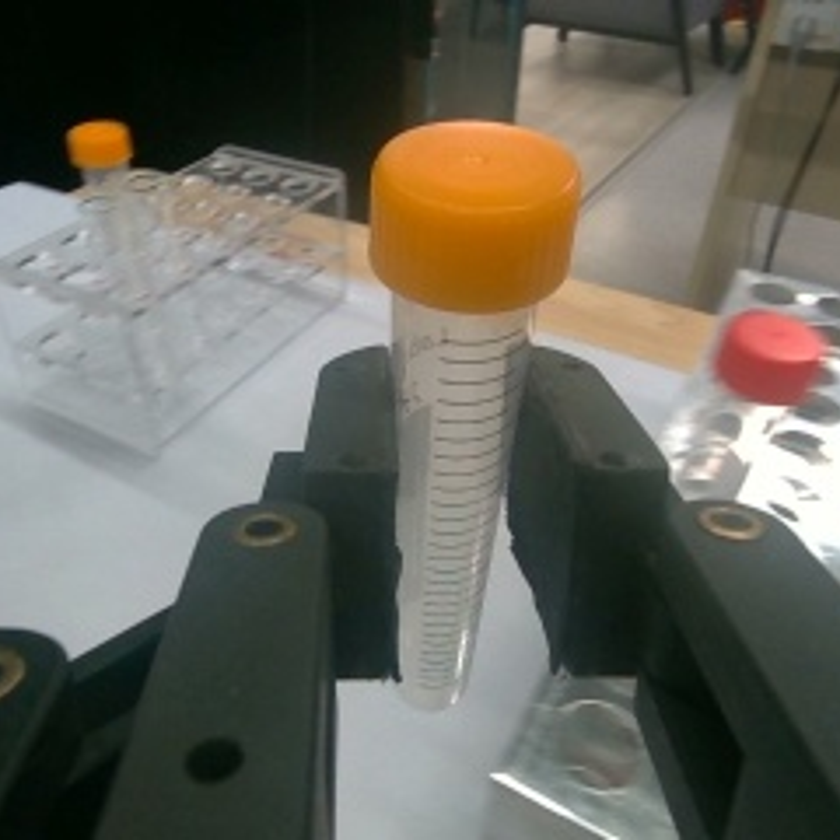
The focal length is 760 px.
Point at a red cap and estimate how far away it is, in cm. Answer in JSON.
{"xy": [771, 348], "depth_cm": 15.5}
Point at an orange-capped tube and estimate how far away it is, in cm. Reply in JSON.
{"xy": [474, 211], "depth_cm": 6.3}
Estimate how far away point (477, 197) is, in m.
0.06
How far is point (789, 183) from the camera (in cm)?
133.7
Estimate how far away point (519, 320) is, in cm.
7.3
